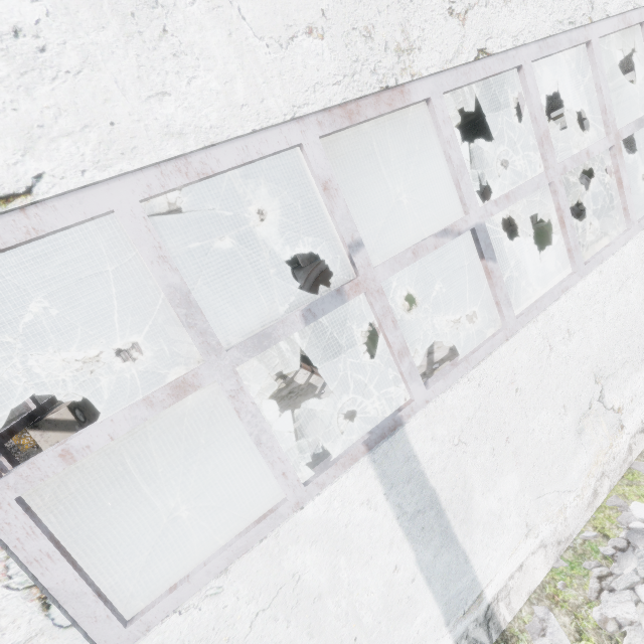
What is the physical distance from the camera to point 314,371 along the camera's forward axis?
1203 cm

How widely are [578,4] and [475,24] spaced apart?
5.44ft

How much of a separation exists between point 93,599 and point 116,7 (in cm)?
339

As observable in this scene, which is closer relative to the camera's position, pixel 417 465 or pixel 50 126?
pixel 50 126

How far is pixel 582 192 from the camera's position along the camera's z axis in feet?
48.4

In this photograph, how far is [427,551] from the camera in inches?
114

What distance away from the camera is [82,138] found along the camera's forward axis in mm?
1755

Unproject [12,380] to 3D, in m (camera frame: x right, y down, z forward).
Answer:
(-4.43, 0.84, 4.61)

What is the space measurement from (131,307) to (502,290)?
18938 millimetres

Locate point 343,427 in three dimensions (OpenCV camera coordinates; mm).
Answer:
(531, 2583, 7910)

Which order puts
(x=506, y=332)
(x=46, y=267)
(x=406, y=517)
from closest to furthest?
1. (x=406, y=517)
2. (x=506, y=332)
3. (x=46, y=267)

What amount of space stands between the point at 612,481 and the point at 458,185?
427cm

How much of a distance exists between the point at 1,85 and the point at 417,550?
4.22 metres

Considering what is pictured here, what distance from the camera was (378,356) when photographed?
9297 millimetres

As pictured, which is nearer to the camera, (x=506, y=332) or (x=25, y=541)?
(x=25, y=541)

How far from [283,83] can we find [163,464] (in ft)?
23.8

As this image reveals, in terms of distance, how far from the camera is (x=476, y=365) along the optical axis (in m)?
3.07

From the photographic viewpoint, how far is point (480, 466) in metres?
3.12

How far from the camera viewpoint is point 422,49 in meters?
2.64

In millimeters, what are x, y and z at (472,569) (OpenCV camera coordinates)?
(1465, 2406, 3137)

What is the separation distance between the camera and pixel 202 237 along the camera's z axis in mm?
16625

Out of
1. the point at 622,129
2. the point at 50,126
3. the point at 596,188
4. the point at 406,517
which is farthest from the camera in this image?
the point at 596,188

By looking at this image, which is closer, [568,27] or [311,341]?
[568,27]
